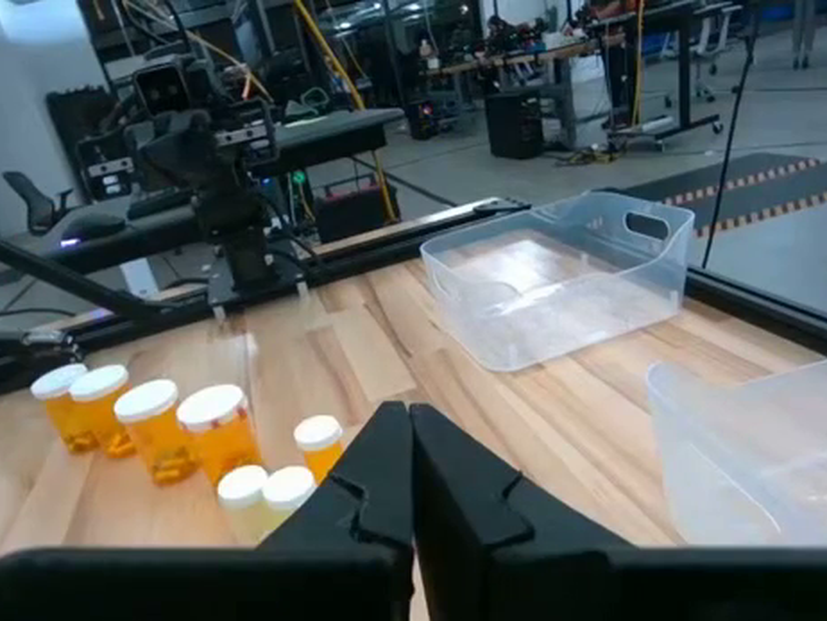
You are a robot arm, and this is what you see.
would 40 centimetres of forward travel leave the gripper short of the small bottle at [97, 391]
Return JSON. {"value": false}
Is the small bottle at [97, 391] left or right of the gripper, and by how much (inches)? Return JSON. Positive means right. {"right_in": -8.4}
